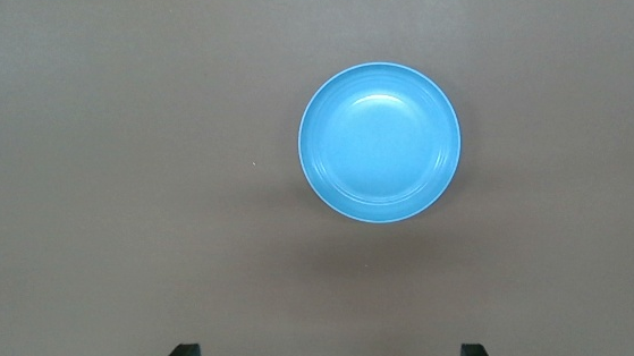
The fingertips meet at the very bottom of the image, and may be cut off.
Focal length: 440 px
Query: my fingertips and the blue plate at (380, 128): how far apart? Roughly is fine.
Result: 41 cm.
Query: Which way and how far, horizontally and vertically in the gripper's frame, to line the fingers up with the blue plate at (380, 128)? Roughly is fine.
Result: Right by 4 cm and up by 10 cm.
